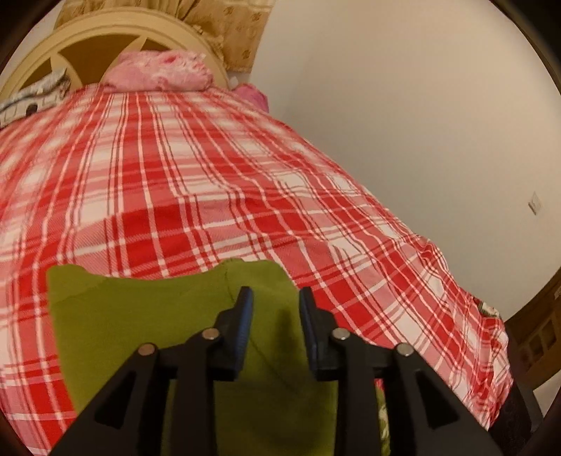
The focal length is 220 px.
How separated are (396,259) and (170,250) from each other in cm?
36.2

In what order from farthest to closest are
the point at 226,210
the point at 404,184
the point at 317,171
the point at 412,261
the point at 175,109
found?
the point at 404,184 > the point at 175,109 > the point at 317,171 > the point at 412,261 > the point at 226,210

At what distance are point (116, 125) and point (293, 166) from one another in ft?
1.539

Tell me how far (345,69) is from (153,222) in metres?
1.624

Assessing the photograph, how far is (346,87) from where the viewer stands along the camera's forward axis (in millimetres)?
1166

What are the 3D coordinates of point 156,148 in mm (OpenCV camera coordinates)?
(-234, -181, 350)

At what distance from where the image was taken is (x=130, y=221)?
0.211m

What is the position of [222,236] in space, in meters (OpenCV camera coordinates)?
(-0.063, -0.005, 0.254)

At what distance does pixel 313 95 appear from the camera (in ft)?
4.600

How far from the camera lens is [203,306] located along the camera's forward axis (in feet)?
0.485

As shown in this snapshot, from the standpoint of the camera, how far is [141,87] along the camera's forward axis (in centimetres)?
62.4

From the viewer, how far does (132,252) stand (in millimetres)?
199

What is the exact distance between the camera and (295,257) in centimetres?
26.9

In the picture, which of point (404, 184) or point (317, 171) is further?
point (404, 184)

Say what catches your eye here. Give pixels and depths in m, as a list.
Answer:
- bed (196, 196): 0.264 m
- pink pillow (158, 72): 0.642 m

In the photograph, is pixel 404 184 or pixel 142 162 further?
pixel 404 184

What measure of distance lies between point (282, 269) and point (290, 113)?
1.841 meters

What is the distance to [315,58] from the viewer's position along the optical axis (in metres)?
1.250
